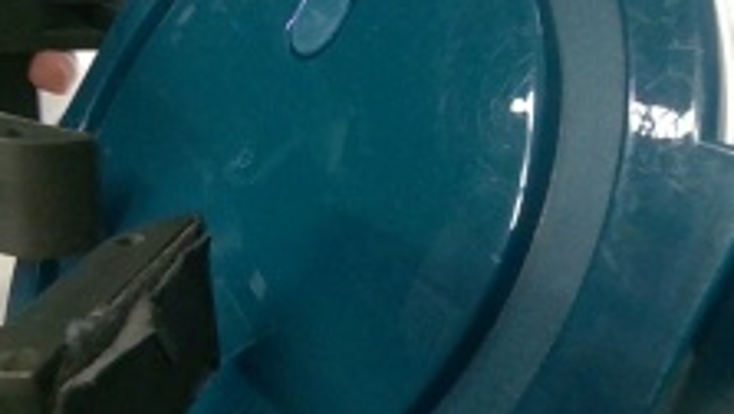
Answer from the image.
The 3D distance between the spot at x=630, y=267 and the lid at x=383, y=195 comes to 3.6 cm.
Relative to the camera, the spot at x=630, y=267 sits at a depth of 6.9 cm.
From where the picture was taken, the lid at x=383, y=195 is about 9.4 cm away.
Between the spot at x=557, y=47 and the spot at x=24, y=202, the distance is 9.3 cm.
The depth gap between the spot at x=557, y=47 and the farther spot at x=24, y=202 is 4.3 cm.
